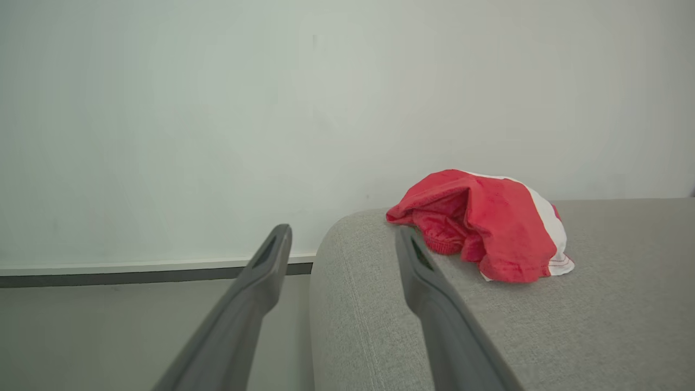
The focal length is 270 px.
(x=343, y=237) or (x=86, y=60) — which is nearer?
(x=343, y=237)

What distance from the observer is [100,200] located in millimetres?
596

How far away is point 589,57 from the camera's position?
61.5cm

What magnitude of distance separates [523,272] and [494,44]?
1.849 ft

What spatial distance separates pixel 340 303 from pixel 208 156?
0.479 m

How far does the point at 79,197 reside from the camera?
58.4 cm

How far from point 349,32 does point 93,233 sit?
76.3 centimetres

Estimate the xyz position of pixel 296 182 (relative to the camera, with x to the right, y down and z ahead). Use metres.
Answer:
(-0.125, -0.082, 0.658)

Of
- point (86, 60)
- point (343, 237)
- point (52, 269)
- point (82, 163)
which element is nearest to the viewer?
point (343, 237)

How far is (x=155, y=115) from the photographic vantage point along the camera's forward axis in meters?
0.536

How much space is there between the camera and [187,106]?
1.767 feet

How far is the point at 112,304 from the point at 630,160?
1.563m

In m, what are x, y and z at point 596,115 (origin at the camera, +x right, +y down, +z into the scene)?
(0.694, -0.276, 0.695)

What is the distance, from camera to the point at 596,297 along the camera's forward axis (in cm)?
24.9

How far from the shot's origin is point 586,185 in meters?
0.813

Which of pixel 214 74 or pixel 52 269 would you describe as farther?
pixel 52 269

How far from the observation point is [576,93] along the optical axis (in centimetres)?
65.5

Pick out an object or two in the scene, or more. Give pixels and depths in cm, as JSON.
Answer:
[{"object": "wall", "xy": [216, 108], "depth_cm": 55.0}]
